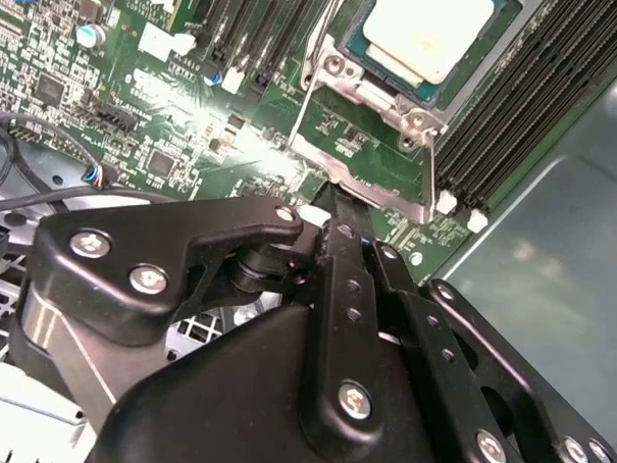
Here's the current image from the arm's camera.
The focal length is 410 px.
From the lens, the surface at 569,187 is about 18.0 cm away.
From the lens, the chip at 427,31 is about 16.5 cm away.
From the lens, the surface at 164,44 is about 17.7 cm away.
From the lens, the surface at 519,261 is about 18.7 cm away.
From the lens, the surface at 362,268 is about 11.0 cm away.
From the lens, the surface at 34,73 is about 18.4 cm away.
